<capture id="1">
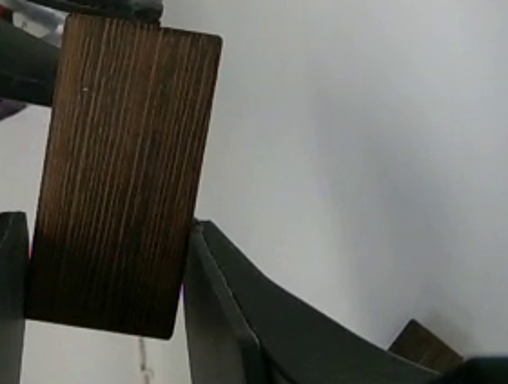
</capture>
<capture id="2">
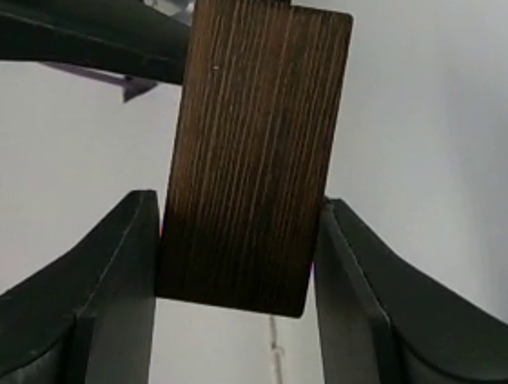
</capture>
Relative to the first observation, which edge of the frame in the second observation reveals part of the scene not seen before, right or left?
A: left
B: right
A
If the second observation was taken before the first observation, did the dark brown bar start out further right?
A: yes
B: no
A
